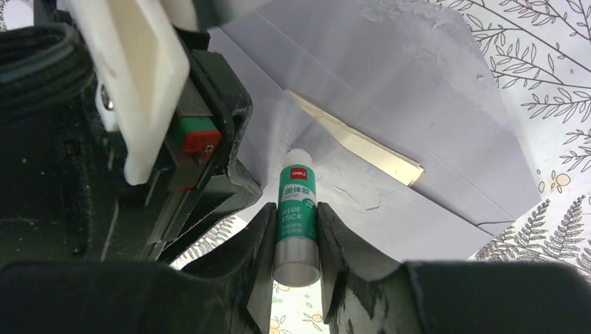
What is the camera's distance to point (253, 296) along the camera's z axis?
7.3 cm

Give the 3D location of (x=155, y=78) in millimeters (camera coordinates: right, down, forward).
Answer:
(-27, -18, 57)

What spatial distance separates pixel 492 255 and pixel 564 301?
19.5 centimetres

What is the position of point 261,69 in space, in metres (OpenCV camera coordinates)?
(-0.020, -0.055, 0.166)

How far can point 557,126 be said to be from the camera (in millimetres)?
159

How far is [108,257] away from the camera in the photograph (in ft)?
0.24

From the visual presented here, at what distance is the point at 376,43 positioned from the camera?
0.505ft

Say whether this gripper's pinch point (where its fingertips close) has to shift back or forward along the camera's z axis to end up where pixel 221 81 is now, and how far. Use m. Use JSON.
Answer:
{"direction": "back", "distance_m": 0.075}

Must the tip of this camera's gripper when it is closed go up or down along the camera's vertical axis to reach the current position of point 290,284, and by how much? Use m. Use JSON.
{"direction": "down", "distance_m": 0.028}

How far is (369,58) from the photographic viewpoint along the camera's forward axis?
6.18 inches

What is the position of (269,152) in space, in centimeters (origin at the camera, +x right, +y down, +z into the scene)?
(-1.8, -1.1, 18.4)

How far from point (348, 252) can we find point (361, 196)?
108 mm

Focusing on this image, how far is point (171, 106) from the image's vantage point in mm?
58

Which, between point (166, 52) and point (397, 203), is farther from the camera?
point (397, 203)

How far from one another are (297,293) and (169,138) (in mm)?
194

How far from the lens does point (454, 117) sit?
163 millimetres

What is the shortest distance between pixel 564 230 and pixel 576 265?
0.03 m

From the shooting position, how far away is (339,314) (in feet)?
0.23

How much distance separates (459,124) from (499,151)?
0.093 ft

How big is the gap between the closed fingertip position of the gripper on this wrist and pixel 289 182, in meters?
0.01

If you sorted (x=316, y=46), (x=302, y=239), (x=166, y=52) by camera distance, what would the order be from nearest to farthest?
(x=166, y=52) < (x=302, y=239) < (x=316, y=46)

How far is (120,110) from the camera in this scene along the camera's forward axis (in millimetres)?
57

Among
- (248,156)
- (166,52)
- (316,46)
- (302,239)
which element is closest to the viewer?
(166,52)

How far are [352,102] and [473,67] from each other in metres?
0.06

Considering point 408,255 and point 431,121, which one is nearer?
point 431,121

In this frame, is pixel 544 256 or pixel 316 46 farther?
pixel 544 256

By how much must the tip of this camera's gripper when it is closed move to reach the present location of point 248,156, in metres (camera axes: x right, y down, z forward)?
(-0.030, -0.027, 0.036)
